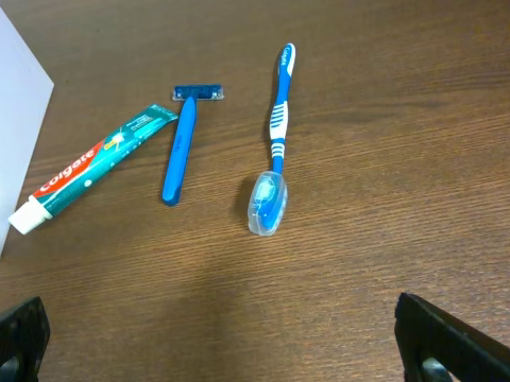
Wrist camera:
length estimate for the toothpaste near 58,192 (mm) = 142
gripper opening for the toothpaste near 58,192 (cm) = 2.2
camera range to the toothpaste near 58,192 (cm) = 24.3
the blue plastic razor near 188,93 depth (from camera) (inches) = 11.6
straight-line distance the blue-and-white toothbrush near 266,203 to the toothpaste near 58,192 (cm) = 14.6
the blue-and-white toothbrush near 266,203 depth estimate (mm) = 207
